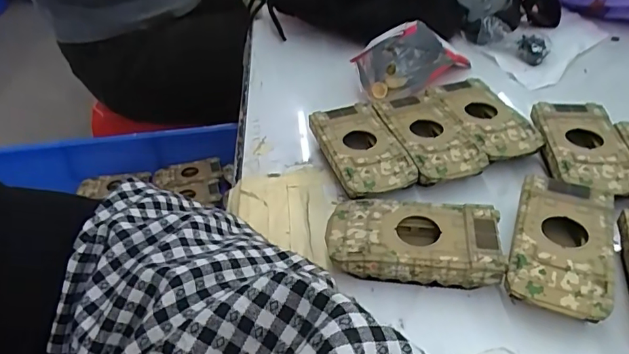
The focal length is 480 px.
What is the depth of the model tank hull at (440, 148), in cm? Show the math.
Edges: (373, 103), (488, 164)
Physical size ≈ 9.6 cm
Size in the image = √((488 − 373)² + (164 − 103)²) = 130 px
Depth = focal length × physical size ÷ size in the image = 480 × 9.6 ÷ 130 = 35.4 cm
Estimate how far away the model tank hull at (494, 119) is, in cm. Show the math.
Edges: (431, 88), (543, 144)
Physical size ≈ 9.7 cm
Size in the image = √((543 − 431)² + (144 − 88)²) = 125 px
Depth = focal length × physical size ÷ size in the image = 480 × 9.7 ÷ 125 = 37.2 cm
